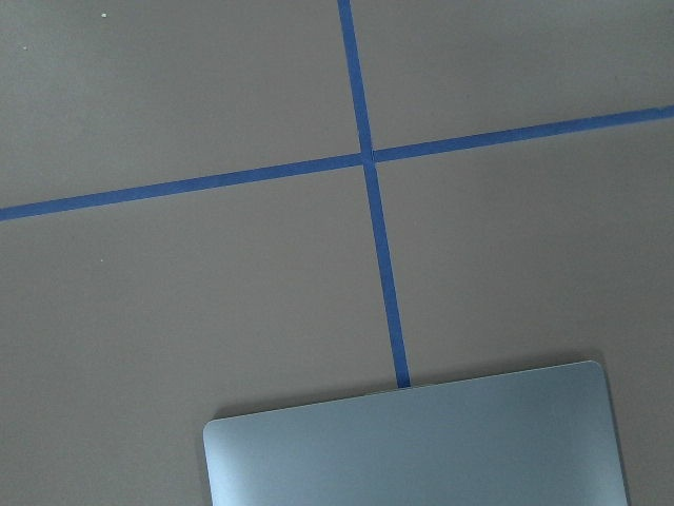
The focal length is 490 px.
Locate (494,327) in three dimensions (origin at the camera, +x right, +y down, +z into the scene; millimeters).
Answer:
(122, 55, 380)

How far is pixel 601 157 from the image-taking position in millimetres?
386

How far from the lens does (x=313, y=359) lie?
382 millimetres

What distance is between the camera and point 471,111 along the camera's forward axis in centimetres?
39.1

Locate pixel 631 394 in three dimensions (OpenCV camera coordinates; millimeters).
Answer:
(226, 107, 375)

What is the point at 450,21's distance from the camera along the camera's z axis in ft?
1.30

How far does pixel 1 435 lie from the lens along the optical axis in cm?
38.3

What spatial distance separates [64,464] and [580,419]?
399mm

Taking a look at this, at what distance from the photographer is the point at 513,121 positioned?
1.277 feet

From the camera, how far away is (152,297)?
38.8 cm

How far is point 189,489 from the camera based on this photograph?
37.7 cm

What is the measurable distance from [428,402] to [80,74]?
15.06 inches

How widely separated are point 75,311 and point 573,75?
1.440 ft

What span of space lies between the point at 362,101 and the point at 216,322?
0.690ft

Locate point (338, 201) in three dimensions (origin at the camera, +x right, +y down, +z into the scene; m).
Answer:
(0.001, -0.043, 0.389)

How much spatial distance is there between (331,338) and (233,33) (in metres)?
0.26

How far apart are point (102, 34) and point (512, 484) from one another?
48.1cm

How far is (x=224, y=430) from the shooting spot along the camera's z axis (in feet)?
1.23
